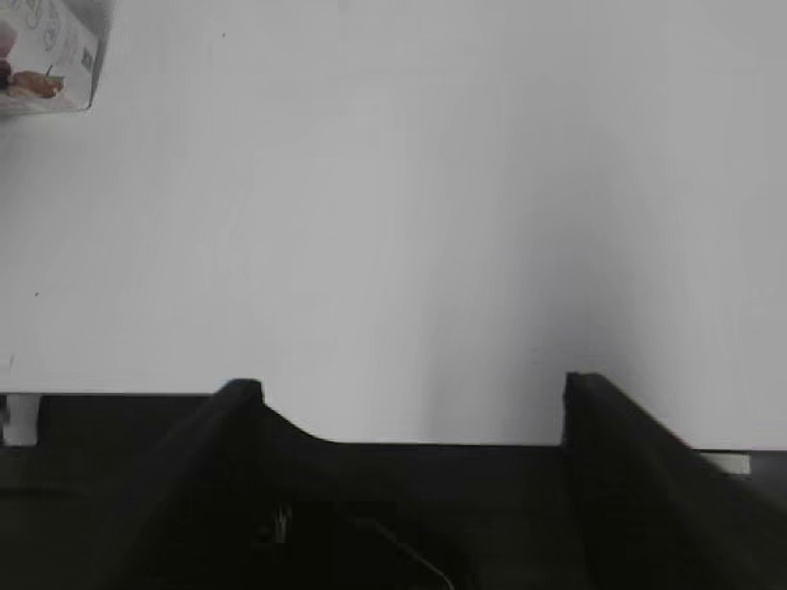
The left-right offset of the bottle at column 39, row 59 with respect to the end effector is nineteen centimetres to the left.
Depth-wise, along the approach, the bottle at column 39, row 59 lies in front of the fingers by twenty-six centimetres.
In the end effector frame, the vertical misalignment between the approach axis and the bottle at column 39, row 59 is four centimetres up.
